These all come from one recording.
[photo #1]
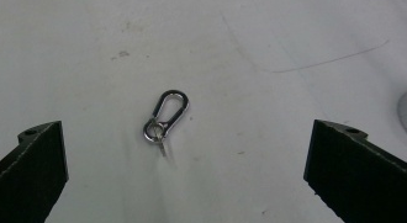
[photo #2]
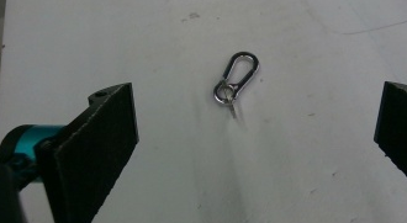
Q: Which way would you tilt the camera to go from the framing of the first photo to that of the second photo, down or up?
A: down
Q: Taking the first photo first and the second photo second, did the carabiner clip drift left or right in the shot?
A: right
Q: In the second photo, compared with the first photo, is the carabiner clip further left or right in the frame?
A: right
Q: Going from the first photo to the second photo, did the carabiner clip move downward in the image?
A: no
